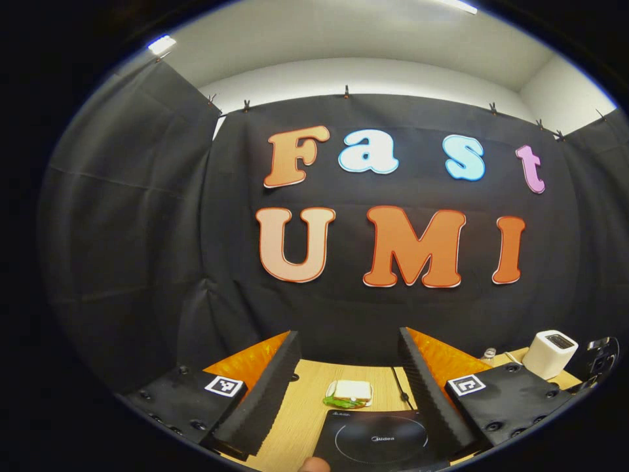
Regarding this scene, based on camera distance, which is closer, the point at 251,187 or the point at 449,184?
the point at 449,184

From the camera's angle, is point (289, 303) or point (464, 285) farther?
point (289, 303)

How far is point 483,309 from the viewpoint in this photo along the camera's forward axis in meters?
0.54

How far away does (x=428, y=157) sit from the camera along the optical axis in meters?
0.68

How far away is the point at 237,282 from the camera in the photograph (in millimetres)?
853

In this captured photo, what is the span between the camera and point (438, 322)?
0.61 meters

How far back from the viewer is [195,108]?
2.690 ft

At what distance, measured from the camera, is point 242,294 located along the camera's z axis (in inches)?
33.35

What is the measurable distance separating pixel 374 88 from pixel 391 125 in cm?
53.6

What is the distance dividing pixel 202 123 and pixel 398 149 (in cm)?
105.9

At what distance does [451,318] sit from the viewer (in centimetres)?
59.2

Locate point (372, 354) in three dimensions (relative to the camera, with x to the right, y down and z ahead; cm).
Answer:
(21.3, 53.8, 68.3)

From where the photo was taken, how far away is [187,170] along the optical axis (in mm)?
815

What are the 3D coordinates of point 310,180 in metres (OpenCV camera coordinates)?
(-0.018, -0.250, 0.811)

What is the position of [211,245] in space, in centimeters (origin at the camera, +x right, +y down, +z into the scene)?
(-46.8, 4.6, 86.4)

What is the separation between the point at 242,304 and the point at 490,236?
1051mm

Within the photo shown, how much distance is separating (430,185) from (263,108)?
105.4 centimetres

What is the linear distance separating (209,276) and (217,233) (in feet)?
0.73

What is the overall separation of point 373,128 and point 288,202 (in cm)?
51.7

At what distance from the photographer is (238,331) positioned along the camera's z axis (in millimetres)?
824
